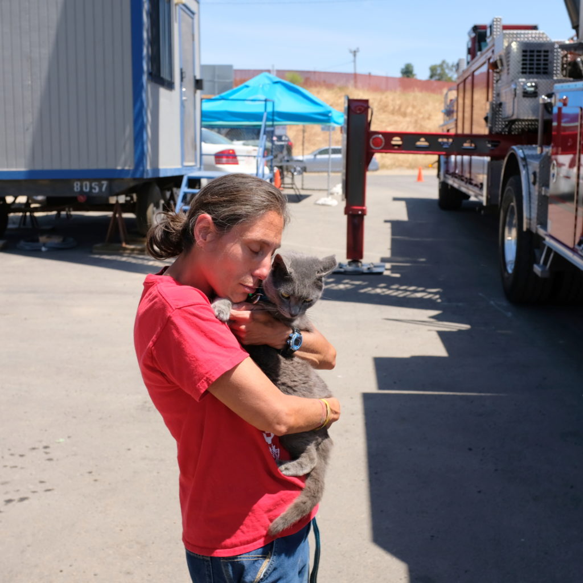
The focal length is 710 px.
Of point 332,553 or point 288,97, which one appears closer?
point 332,553

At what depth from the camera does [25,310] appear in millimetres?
7465

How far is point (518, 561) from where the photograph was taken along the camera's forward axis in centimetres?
319

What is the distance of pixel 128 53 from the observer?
32.6 ft

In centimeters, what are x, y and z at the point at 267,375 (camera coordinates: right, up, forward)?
(-7, -26, 218)

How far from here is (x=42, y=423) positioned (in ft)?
15.2

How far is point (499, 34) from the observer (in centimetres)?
880

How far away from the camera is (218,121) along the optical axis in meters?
18.3

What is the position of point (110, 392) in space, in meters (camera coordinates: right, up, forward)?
(-1.32, -0.74, 5.21)

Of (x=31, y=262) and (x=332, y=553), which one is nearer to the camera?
(x=332, y=553)

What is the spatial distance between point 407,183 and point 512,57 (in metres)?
21.9

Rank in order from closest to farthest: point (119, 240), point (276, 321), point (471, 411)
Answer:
point (276, 321) < point (471, 411) < point (119, 240)

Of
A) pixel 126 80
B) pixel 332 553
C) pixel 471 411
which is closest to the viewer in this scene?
pixel 332 553

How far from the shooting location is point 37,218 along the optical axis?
627 inches

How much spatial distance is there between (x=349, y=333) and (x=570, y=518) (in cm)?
339

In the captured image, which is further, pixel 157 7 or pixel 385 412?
pixel 157 7

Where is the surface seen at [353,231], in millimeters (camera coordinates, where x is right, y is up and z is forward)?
(824, 802, 9508)

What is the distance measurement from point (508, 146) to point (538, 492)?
6108mm

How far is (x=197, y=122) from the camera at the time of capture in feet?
45.6

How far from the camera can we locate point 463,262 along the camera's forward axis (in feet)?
34.6

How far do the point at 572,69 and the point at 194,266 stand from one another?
18.5 ft

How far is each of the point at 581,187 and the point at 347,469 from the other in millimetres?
2937

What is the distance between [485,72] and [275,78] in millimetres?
10182
